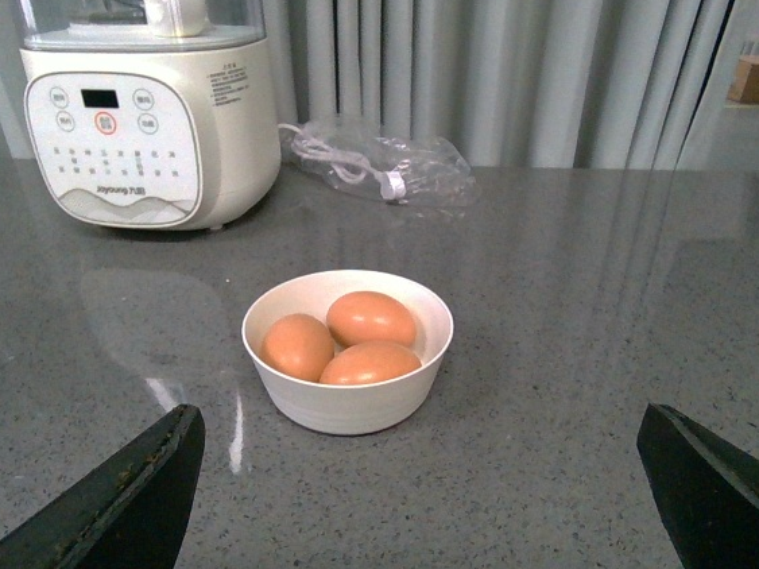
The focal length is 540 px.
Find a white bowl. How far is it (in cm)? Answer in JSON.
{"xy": [322, 407], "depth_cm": 27.0}
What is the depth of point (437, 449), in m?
0.28
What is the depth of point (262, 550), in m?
0.23
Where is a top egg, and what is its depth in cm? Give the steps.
Location: (364, 316)
Edge pixels: (326, 318), (413, 319)
Size in the image = √((413 − 326)² + (319 − 318)²) = 87 px
Real size ≈ 5.4 cm
Distance from the camera = focal length × real size ÷ size in the image = 540 × 5.4 ÷ 87 = 33.5 cm
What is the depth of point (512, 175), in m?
0.69
